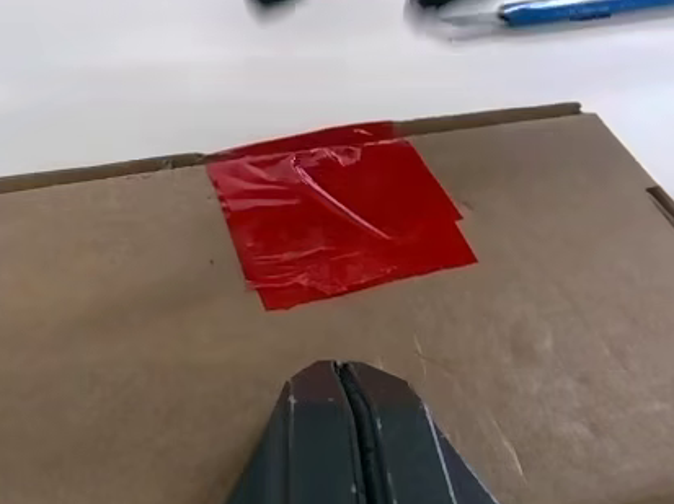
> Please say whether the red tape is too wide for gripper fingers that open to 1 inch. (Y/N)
Y
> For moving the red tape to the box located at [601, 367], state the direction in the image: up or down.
down
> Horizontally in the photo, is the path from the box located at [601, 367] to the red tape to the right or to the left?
left
